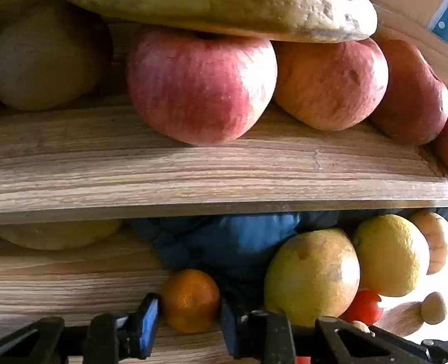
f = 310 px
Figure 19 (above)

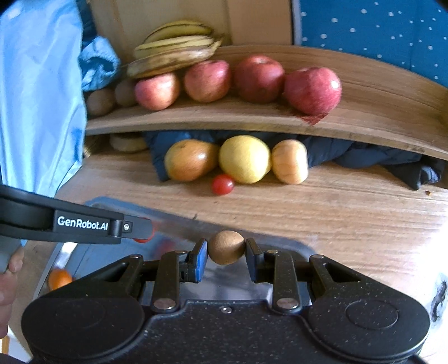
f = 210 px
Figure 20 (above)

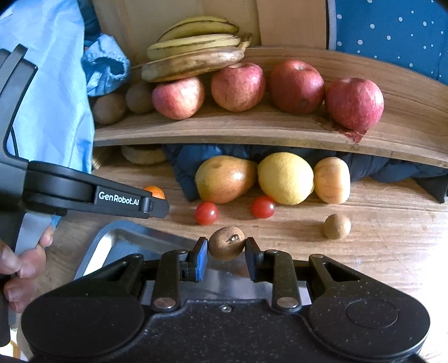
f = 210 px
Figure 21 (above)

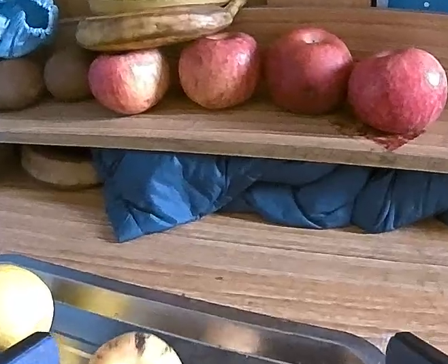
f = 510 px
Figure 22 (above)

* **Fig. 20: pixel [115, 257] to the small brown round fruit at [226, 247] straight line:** 5.7 inches
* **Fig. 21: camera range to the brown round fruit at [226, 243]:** 5.2 inches
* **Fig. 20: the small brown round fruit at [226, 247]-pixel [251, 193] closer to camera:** The small brown round fruit at [226, 247]
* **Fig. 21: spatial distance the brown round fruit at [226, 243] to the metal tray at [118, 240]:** 6.2 inches
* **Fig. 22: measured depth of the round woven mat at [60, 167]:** 17.2 inches
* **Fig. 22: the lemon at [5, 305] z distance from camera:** 10.2 inches
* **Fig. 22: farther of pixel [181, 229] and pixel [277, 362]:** Pixel [181, 229]
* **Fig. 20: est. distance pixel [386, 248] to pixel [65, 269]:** 14.6 inches
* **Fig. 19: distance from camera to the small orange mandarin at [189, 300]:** 5.3 inches
